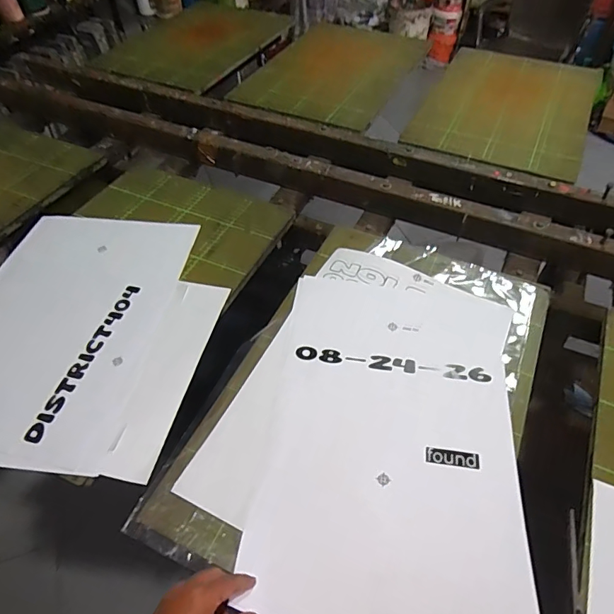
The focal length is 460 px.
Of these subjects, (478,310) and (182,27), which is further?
(182,27)

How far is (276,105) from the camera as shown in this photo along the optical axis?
1165 mm

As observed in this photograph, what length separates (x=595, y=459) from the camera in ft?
1.903

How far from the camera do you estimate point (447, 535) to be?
0.521 meters

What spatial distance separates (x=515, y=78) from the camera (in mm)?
1225

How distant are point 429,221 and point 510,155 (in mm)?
316

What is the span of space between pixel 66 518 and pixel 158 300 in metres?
1.009

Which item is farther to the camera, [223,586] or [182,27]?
[182,27]

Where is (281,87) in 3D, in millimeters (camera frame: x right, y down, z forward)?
(-66, -576, 1212)

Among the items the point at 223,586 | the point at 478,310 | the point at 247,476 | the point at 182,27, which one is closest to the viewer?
the point at 223,586

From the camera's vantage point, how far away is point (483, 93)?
1.177 m

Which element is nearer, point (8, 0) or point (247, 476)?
point (247, 476)

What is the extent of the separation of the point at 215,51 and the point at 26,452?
123.2cm

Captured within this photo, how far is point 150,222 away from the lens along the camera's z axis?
0.891 meters

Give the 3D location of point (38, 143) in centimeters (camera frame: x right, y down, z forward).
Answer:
(-60.0, -36.4, 104.5)

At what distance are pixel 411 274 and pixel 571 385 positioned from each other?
1.225ft

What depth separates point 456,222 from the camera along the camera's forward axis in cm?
83.0

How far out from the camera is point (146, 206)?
0.929 metres

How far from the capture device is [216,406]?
0.635 metres

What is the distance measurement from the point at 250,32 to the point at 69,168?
830mm

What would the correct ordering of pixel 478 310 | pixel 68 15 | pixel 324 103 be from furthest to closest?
pixel 68 15 > pixel 324 103 > pixel 478 310

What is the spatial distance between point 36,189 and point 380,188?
700 mm

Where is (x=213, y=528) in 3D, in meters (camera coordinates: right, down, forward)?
(-0.109, 0.260, 0.534)
